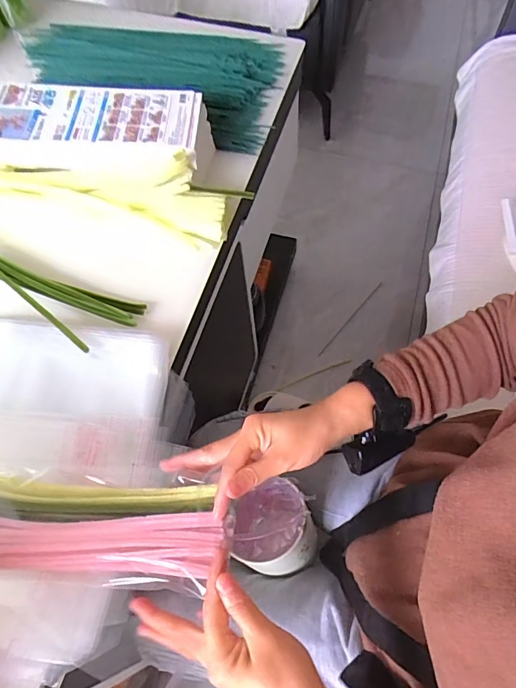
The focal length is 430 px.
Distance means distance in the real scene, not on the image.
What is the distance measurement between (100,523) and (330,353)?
85.4cm

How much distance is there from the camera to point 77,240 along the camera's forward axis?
580 mm

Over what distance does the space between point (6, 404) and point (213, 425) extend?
26.2 cm

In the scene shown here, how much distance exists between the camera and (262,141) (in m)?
0.675

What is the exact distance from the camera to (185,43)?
0.806 m

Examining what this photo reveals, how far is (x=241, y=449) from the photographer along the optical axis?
13.48 inches

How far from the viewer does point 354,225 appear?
55.50 inches

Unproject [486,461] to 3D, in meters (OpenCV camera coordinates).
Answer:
(0.158, 0.081, 0.270)

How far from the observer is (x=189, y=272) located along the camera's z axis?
564mm

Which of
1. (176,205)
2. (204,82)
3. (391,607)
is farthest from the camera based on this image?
(204,82)

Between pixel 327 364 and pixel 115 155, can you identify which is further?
pixel 327 364

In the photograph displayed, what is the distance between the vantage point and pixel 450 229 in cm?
86.0

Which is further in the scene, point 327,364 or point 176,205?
point 327,364

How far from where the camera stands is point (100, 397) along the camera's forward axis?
0.457m

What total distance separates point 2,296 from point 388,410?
1.511 ft

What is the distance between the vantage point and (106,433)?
437 millimetres

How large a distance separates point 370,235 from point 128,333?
1072 mm

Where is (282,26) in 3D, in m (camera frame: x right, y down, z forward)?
(0.082, -0.894, 1.359)

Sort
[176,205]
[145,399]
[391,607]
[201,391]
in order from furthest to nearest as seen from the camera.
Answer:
[201,391] → [176,205] → [145,399] → [391,607]

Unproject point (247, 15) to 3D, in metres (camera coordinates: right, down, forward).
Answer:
(-0.018, -0.948, 1.408)

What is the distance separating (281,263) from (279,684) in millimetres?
1043

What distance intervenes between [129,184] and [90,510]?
399mm

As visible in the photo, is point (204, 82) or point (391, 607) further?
point (204, 82)
